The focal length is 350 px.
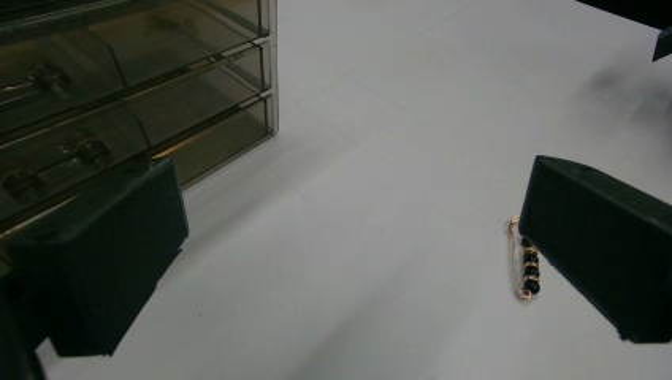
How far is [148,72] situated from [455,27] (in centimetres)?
34.4

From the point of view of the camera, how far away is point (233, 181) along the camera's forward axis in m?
0.21

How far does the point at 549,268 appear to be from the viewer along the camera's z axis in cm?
19.6

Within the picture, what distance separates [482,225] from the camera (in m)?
0.21

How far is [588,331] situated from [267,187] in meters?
0.19

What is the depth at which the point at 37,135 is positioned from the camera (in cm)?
12.4

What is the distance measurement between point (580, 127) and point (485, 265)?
18.2 cm

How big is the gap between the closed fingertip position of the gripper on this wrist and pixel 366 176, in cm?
11.7

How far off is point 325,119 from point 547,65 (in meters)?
0.26

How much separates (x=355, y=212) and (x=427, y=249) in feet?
0.15

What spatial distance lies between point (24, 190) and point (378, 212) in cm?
16.2

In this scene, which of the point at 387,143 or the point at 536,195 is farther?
the point at 387,143

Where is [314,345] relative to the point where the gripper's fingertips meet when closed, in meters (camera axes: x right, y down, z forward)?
(-0.015, 0.075, 0.047)

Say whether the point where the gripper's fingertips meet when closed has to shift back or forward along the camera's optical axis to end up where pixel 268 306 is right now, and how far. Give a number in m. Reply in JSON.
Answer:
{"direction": "forward", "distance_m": 0.056}

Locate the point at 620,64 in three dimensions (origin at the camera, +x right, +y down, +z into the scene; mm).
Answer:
(309, -138, 371)

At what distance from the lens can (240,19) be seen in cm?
16.6

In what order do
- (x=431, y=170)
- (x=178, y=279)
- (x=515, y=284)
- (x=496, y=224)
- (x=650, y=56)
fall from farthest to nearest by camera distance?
(x=650, y=56) → (x=431, y=170) → (x=496, y=224) → (x=515, y=284) → (x=178, y=279)

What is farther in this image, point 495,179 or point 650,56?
point 650,56

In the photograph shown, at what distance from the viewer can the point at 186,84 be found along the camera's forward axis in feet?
0.53

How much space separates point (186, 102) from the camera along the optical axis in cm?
16.8

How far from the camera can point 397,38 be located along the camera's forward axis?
1.135ft

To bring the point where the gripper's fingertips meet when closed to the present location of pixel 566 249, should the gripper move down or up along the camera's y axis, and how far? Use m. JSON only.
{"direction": "down", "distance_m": 0.017}

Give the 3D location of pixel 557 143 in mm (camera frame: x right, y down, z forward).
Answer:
(174, -37, 270)

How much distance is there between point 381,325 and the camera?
16.4 centimetres

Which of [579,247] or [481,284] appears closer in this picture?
[579,247]

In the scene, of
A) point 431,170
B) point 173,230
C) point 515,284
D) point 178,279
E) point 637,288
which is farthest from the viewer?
point 431,170

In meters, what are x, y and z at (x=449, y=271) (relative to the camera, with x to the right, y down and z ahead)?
(0.061, 0.044, 0.187)
